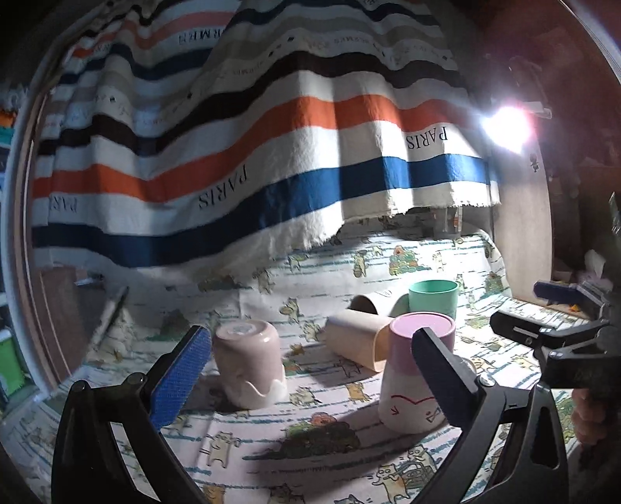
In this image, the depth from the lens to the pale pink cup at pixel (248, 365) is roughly 229 mm.
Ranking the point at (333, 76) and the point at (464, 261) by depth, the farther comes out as the point at (464, 261).
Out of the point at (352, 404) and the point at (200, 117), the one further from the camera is the point at (200, 117).
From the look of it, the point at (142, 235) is 363 mm from the camera.
